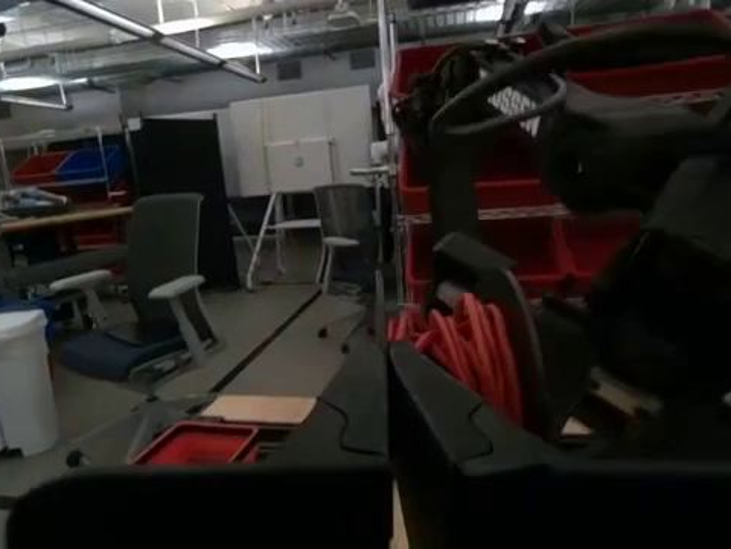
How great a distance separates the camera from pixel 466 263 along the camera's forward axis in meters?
0.204

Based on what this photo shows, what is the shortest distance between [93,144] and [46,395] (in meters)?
3.280

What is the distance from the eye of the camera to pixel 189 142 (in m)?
4.206

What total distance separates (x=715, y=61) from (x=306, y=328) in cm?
267.1

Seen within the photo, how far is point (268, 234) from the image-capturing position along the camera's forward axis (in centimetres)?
505.7

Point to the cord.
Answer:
(471, 343)

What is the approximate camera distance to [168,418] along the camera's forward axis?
208.6cm

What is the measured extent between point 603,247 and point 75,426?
8.111 feet

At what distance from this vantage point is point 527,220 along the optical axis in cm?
179.0

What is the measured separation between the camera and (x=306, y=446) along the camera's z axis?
6.2 cm

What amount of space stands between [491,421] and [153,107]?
6.008 metres

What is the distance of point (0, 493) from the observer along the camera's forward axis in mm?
1850

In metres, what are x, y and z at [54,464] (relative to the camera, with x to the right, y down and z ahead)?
(-1.324, 0.807, 2.028)

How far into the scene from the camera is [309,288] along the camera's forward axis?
181.57 inches

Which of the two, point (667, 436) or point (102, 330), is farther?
point (102, 330)

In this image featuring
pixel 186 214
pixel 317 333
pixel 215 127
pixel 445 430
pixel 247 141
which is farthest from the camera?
pixel 247 141

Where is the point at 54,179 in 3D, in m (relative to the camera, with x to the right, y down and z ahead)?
(-2.885, -0.881, 4.449)
